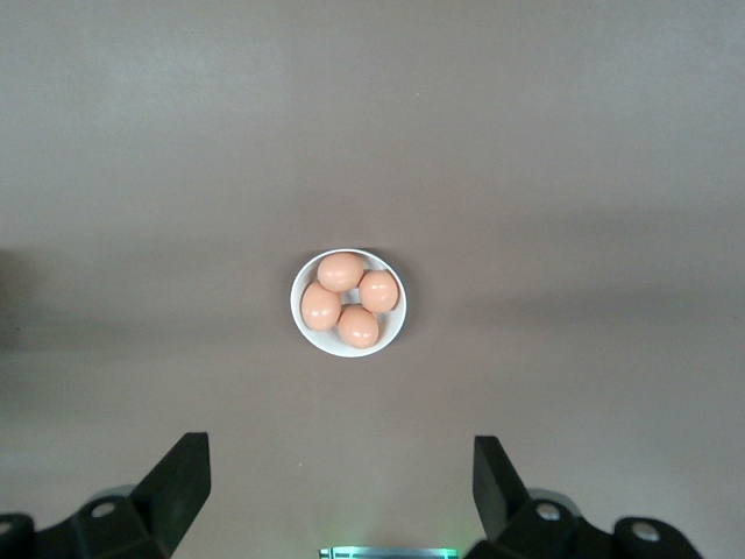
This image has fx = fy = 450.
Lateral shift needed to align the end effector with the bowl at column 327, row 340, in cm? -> 3.7 to the left
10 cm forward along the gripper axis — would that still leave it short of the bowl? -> yes
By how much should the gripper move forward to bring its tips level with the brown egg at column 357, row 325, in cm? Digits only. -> 30.2
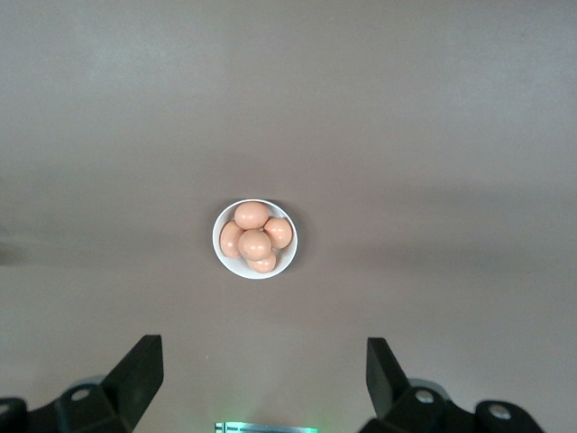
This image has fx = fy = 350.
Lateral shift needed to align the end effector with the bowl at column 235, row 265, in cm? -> 6.6 to the left
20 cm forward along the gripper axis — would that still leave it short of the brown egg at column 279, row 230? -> yes
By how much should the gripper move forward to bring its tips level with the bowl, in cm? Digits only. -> 34.0
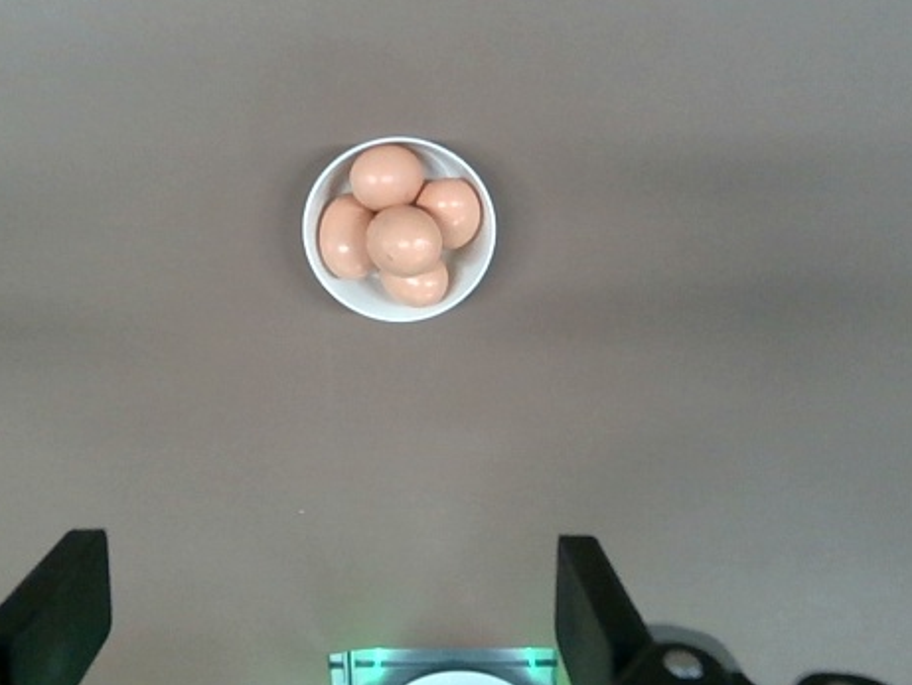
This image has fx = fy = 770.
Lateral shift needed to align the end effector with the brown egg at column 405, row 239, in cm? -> 2.3 to the right
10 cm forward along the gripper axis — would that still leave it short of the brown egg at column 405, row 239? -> yes
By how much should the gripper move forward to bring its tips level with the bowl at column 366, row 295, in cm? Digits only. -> 33.3
